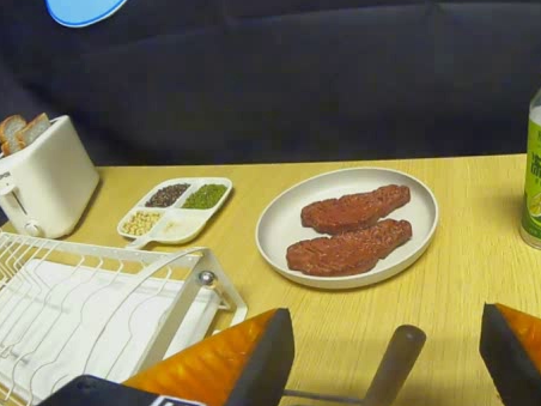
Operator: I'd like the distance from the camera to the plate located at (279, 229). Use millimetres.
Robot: 440
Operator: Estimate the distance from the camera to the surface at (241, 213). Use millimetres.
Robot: 511
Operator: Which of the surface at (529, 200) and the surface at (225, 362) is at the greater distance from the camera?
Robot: surface at (529, 200)
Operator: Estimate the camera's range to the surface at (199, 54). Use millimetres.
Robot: 609
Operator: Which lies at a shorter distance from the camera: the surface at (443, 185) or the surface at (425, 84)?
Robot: surface at (443, 185)
